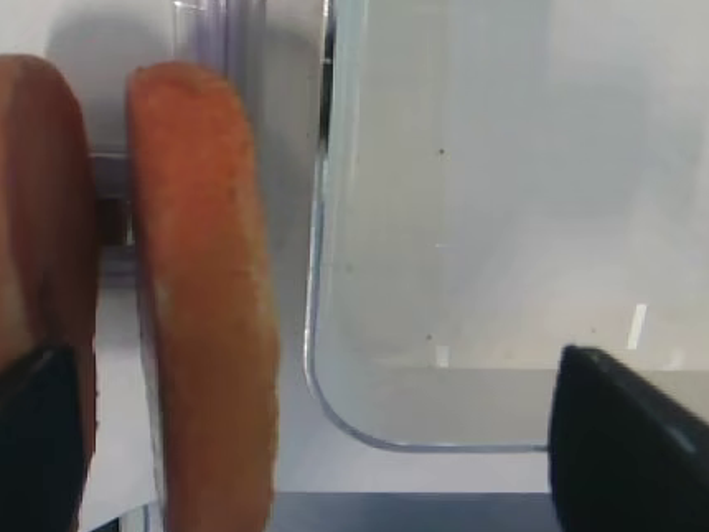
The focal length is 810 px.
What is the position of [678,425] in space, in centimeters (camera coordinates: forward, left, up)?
(9.6, -3.6, -1.8)

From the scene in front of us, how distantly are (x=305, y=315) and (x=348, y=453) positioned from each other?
49mm

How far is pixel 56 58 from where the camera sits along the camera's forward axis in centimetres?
18.5

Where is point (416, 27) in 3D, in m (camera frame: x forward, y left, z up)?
(0.190, -0.015, 0.057)

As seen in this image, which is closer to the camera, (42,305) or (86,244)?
(42,305)

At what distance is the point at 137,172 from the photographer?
12.7 cm

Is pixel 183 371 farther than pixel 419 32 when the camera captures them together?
No

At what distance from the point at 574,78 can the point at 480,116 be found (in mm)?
24

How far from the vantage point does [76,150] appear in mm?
156

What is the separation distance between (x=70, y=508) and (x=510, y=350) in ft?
0.47

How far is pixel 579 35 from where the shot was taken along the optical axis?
0.20m

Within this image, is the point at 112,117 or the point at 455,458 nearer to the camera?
the point at 112,117

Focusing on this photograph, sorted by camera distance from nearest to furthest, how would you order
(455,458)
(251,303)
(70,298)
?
(251,303), (70,298), (455,458)

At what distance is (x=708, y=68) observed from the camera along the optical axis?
0.664 feet

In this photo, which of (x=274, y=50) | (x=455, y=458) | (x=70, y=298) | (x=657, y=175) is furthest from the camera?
(x=455, y=458)

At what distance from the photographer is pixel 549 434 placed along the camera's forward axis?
0.12m

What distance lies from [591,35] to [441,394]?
0.10 metres

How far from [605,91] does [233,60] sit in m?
0.09

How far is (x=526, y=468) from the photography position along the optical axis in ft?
0.83

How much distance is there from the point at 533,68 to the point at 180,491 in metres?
0.13

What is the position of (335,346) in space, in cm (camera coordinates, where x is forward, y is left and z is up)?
(22.6, 0.5, -2.2)

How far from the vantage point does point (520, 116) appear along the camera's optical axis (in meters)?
0.20

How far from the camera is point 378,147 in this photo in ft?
0.66
